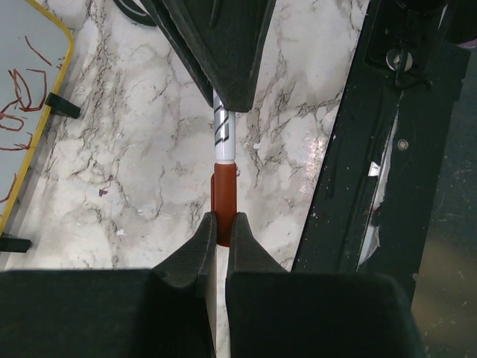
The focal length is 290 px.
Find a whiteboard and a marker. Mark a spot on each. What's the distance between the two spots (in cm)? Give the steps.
Whiteboard: pixel (37, 42), depth ≈ 27.0 cm
Marker: pixel (224, 178), depth ≈ 13.7 cm
Difference across the image ≈ 22.3 cm
Depth difference = 27.0 − 13.7 = 13.3 cm
Straight-line distance = √(difference across the image² + depth difference²) = √(22.3² + 13.3²) = 26.0 cm
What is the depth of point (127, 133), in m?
0.310
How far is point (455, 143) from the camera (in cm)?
31.8
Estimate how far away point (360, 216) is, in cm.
30.6
